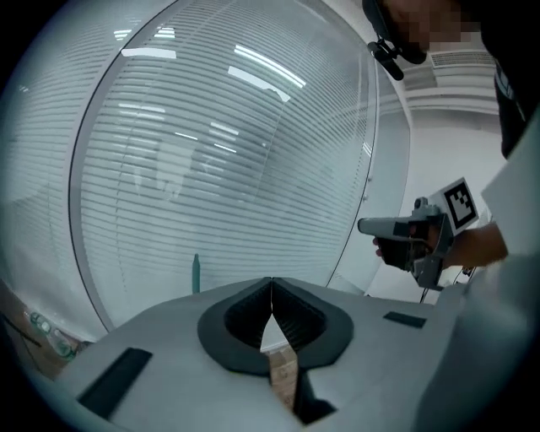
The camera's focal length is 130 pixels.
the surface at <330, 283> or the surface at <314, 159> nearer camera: surface at <314, 159>
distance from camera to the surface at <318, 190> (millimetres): 488
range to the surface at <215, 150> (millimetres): 305
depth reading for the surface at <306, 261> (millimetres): 570
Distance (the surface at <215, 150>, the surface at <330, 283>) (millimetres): 912
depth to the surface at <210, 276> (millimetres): 398
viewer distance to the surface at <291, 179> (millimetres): 426
